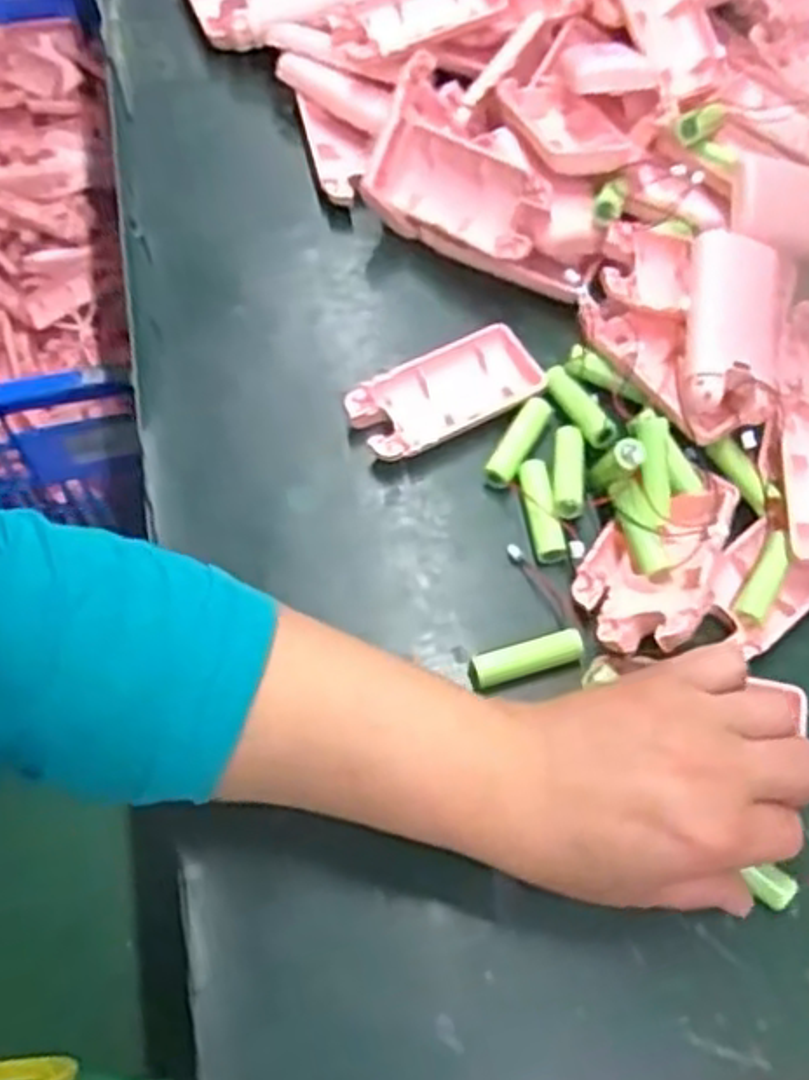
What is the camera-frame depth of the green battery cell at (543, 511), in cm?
47.0
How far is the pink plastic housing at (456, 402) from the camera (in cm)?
49.4
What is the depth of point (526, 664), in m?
0.433
